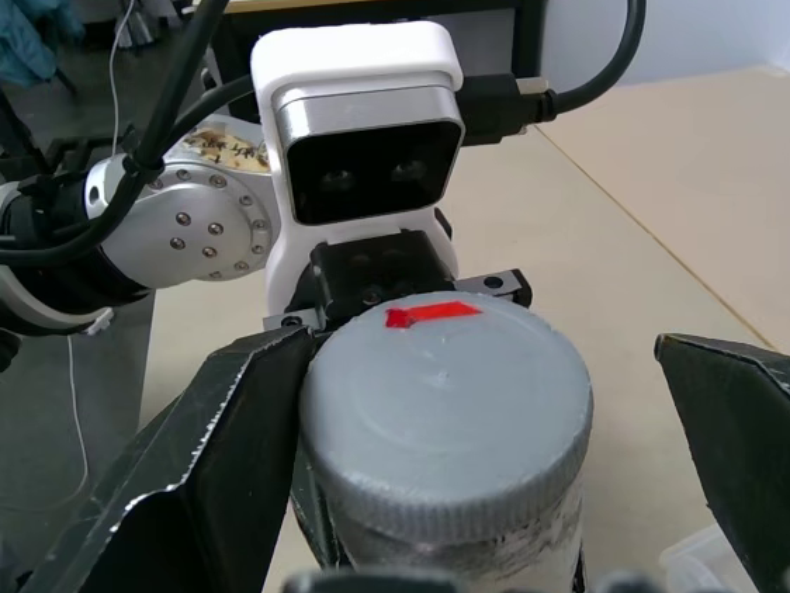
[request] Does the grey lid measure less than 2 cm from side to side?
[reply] No.
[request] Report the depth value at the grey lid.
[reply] 8.2 cm.
